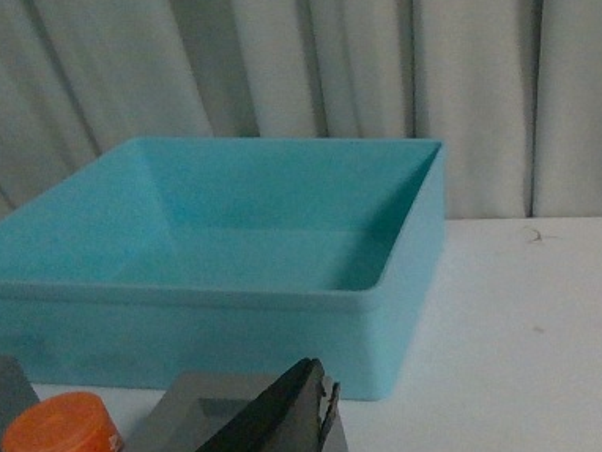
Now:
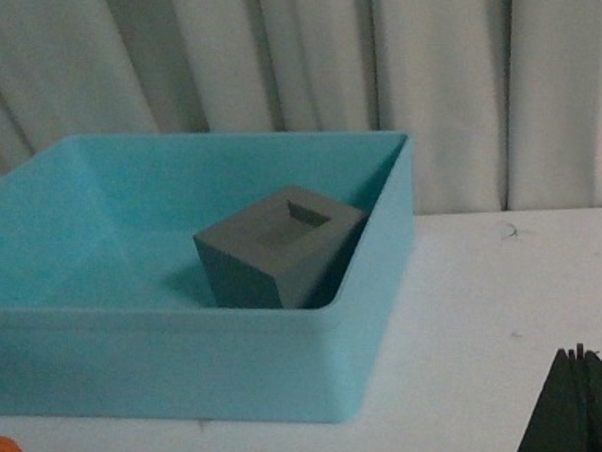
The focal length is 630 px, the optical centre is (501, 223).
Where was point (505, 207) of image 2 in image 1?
[529, 213]
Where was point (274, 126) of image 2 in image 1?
[319, 131]
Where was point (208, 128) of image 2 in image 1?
[259, 131]
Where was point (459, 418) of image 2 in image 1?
[484, 400]
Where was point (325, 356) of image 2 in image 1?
[365, 336]
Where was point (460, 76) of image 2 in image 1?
[492, 89]
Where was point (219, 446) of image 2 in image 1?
hidden
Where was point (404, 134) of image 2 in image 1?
[438, 142]
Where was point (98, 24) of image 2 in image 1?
[164, 36]
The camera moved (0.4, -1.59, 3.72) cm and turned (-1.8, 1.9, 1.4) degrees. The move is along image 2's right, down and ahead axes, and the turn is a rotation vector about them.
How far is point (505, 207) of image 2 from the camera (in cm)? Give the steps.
Same point in image 1: (529, 213)
Lens distortion: small
Without the rotation = (529, 213) rotated by (1.8, -1.9, -1.4) degrees = (508, 193)
Disparity in y = 193 - 207 = -14 px
Pixels from centre = 193 - 223 = -30 px
Depth = (focal length · move down - pixels from centre · move ahead) / disparity = (630 · (-1.59) - (-30) · 3.72) / (-14) = (-1001.7 - (-111.6)) / (-14) = -890.1 / (-14) = 63.6 cm
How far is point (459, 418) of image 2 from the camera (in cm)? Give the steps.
Same point in image 1: (484, 400)
Lens distortion: small
Without the rotation = (484, 400) rotated by (1.8, -1.9, -1.4) degrees = (467, 380)
Disparity in y = 380 - 418 = -38 px
Pixels from centre = 380 - 223 = 157 px
Depth = (focal length · move down - pixels from centre · move ahead) / disparity = (630 · (-1.59) - 157 · 3.72) / (-38) = (-1001.7 - 584.04) / (-38) = -1585.74 / (-38) = 41.7 cm
